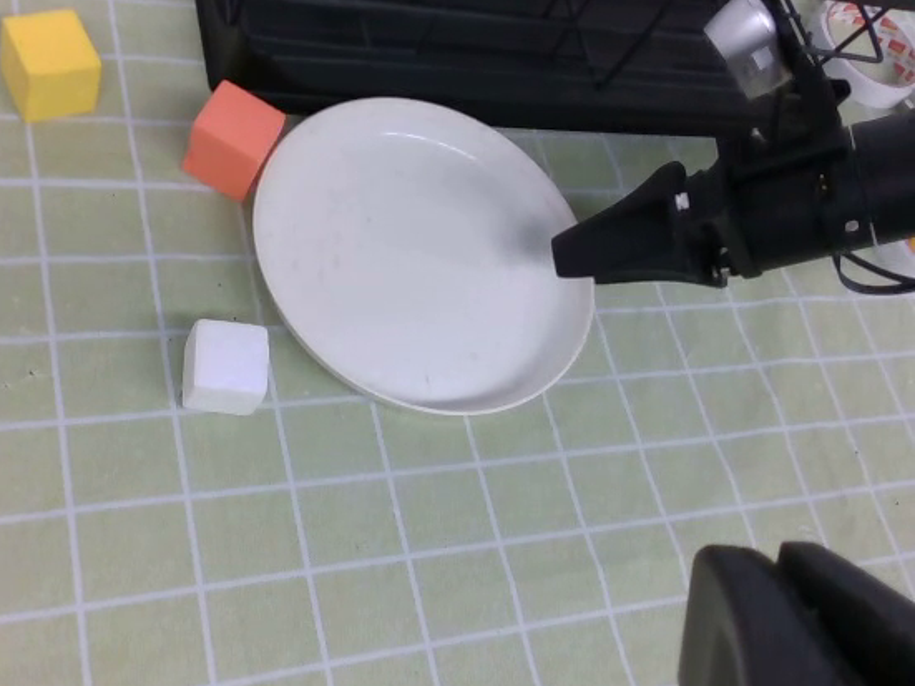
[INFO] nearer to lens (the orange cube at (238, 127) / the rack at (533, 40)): The orange cube.
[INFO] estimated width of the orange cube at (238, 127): 3.8 cm.
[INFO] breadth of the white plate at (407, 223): 19.4 cm.
